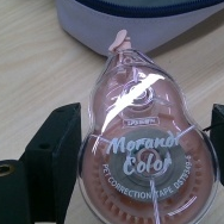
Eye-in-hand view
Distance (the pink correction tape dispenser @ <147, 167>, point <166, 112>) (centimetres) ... 2
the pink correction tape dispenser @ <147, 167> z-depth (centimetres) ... 8
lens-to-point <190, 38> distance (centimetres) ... 21
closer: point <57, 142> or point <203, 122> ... point <57, 142>
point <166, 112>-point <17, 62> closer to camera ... point <166, 112>
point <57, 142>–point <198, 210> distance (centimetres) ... 5
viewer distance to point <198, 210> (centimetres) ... 8
